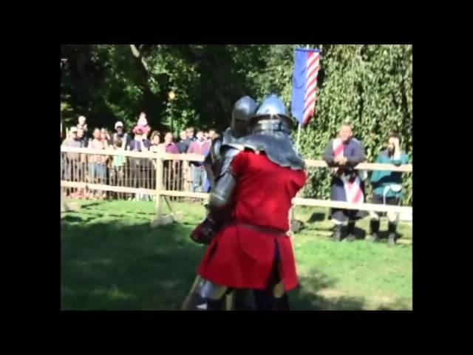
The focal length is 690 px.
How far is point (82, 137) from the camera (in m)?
7.910
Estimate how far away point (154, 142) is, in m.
7.949
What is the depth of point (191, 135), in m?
8.250
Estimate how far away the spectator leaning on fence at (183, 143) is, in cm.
798.8
